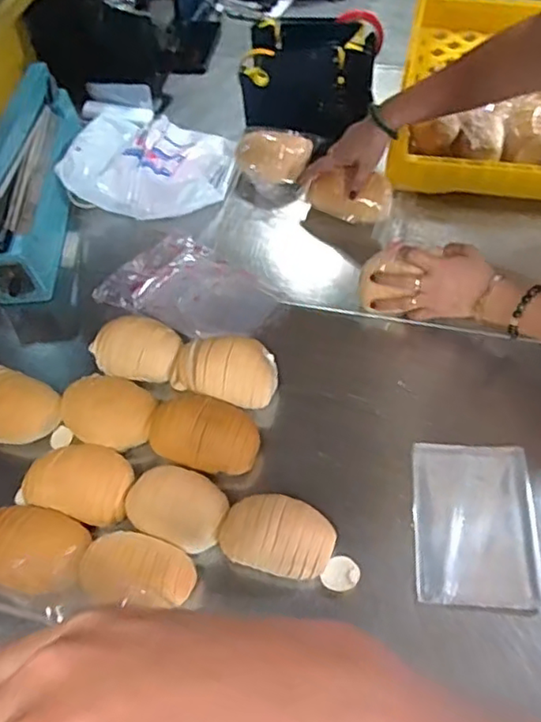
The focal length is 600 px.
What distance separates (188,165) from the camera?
1.00 m

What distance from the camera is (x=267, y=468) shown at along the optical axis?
29.28 inches

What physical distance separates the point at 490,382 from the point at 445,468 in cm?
18.4

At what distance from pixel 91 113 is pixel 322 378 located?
2.079ft

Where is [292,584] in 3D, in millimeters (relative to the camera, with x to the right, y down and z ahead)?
(25, 252, 661)

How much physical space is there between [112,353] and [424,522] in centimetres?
44.4

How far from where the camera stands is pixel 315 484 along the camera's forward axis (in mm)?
725

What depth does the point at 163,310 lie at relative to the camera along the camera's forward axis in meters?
0.81

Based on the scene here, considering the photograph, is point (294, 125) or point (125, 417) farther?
point (294, 125)

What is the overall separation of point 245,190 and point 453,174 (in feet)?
1.08

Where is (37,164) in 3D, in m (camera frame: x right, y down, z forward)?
(-0.356, -0.297, 0.936)

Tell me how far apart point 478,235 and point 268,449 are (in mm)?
455

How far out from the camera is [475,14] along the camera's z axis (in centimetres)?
113.4

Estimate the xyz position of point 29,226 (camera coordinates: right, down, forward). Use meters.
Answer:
(-0.346, -0.192, 0.876)

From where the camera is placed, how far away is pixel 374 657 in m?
0.18

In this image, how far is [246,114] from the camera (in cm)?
104.5

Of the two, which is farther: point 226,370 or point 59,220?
point 59,220

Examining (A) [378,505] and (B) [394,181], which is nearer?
(A) [378,505]

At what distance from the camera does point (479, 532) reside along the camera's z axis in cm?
65.9

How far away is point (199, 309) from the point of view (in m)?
0.80

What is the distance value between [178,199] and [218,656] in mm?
867

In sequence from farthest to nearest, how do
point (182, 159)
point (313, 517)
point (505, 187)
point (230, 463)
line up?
point (182, 159), point (505, 187), point (230, 463), point (313, 517)

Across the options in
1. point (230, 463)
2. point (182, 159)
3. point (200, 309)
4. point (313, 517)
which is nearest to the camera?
point (313, 517)
